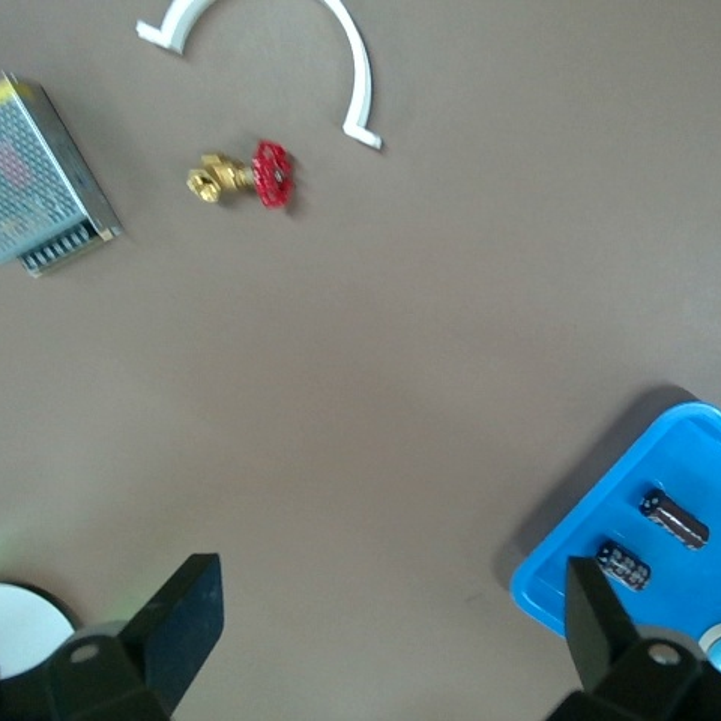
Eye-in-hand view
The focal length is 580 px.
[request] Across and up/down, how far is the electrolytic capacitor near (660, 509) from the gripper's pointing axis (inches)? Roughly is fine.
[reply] 9 to the right / 4 down
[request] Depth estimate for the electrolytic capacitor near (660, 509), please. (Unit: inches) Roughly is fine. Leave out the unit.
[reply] 21
